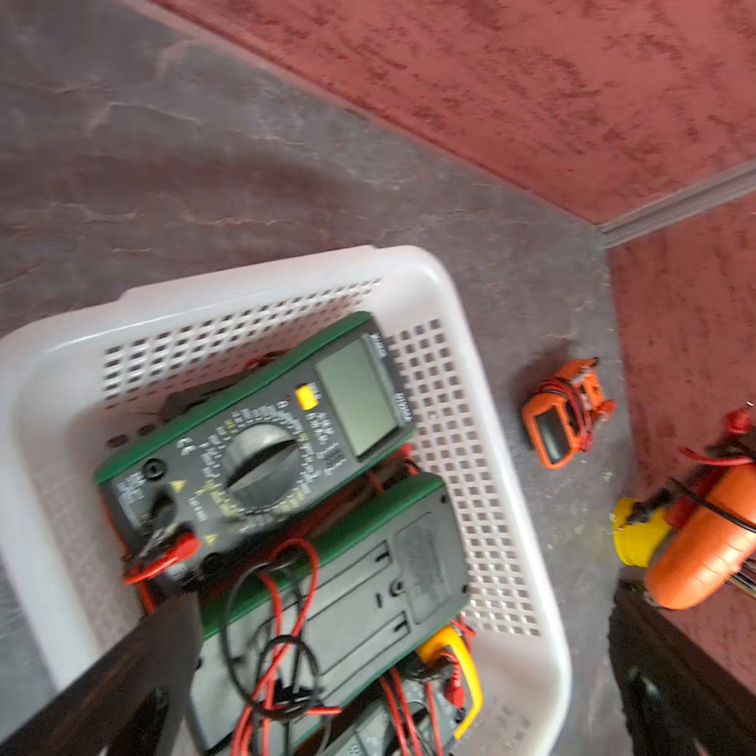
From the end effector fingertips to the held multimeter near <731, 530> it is 26.0 centimetres.
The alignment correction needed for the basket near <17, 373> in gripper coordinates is 13.5 centimetres to the left and 2.1 centimetres up.
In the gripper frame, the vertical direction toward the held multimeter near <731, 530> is down.
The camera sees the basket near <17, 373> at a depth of 15.0 centimetres.
